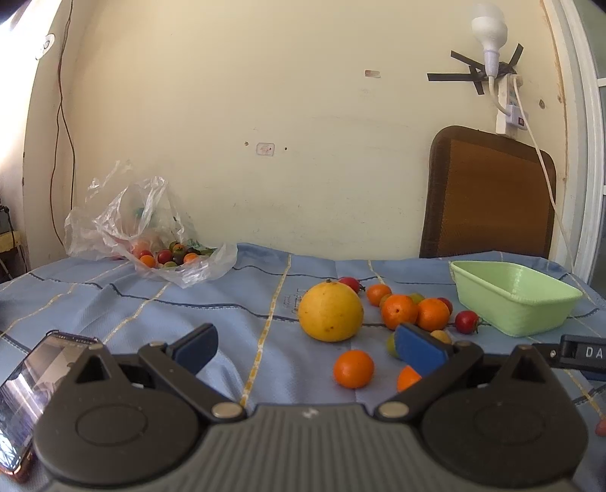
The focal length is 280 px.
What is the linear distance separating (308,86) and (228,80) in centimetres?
16.7

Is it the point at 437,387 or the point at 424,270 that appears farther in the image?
the point at 424,270

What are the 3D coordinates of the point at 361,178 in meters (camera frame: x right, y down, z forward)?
(0.101, -0.162, 0.531)

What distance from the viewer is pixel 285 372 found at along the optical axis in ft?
0.71

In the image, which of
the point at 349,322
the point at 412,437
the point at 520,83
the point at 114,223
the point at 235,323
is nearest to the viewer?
the point at 412,437

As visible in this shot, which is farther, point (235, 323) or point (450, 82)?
point (450, 82)

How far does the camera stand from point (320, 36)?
444 millimetres

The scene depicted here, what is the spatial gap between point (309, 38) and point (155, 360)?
0.61 m

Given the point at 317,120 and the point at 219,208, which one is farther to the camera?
the point at 219,208

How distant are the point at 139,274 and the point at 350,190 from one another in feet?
1.35

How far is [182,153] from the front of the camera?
0.52 m

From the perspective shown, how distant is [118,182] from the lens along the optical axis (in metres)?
0.43

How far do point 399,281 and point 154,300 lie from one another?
1.259 ft

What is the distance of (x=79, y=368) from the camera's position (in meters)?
0.06

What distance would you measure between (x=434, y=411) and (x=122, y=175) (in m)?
0.59

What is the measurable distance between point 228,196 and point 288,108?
215mm

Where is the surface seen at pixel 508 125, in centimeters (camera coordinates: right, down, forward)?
(42.0, -28.8, 43.6)

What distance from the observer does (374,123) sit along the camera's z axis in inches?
19.60

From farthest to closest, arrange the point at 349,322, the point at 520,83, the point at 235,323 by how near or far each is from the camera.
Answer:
1. the point at 520,83
2. the point at 235,323
3. the point at 349,322

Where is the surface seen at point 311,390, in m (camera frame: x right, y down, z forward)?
(0.001, 0.098, 0.199)

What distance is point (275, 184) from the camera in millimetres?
539

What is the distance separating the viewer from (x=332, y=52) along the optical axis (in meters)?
0.46

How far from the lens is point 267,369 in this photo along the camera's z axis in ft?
0.72
